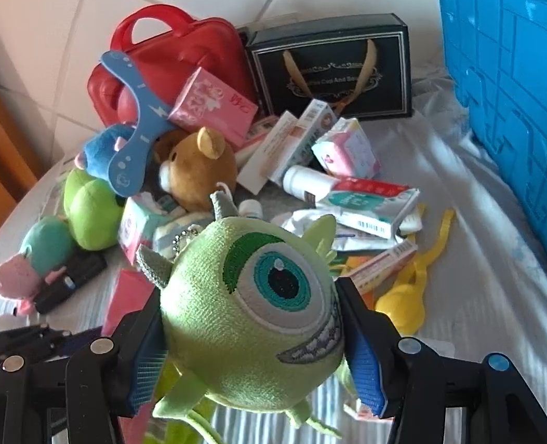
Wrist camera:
Operator: Please tell me the depth of pixel (458, 54) as seen from the camera. Answer in centimeters.
Robot: 35.7 cm
Operator: Please tell me the depth of pixel (478, 131) as seen from the camera. Answer in centimeters.
Robot: 42.2 cm
Operator: Please tell me the depth of pixel (180, 203) as seen from the camera. Answer in centimeters.
Robot: 43.3 cm
Operator: Please tell me the depth of pixel (188, 270) as seen from the camera. Answer in centimeters.
Robot: 9.5 cm
